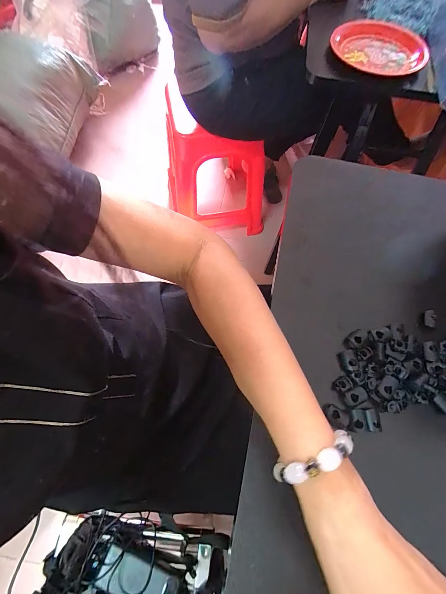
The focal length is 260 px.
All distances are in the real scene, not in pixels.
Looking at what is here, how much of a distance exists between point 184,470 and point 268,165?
102.5cm

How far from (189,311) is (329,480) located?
0.378m

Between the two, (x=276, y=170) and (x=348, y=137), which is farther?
(x=276, y=170)

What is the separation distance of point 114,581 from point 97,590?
29 millimetres

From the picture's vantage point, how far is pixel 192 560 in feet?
1.744

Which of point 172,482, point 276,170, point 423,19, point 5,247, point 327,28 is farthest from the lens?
point 276,170

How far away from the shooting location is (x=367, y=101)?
18.93 inches

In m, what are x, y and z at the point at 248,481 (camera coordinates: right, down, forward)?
(0.035, 0.255, 0.365)

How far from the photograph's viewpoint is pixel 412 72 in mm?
425

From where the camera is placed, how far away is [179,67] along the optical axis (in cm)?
59.3

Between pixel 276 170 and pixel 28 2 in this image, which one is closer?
pixel 276 170

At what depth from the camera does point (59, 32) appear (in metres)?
1.273

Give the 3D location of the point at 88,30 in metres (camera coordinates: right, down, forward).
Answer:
(-0.677, -1.340, 1.298)

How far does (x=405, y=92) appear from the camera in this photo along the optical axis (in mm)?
431

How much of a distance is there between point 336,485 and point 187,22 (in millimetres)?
741

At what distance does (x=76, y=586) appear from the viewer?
0.480 metres

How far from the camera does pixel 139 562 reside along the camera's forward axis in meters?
0.506

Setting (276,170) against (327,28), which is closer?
(327,28)

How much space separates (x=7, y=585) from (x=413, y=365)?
110.7cm

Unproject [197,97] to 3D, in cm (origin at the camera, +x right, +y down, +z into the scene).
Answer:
(-6.3, -48.9, 63.4)

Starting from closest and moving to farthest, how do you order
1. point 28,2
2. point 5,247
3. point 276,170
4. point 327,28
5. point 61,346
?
1. point 5,247
2. point 61,346
3. point 327,28
4. point 276,170
5. point 28,2

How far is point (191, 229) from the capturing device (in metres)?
0.237

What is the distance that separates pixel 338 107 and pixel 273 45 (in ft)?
0.564
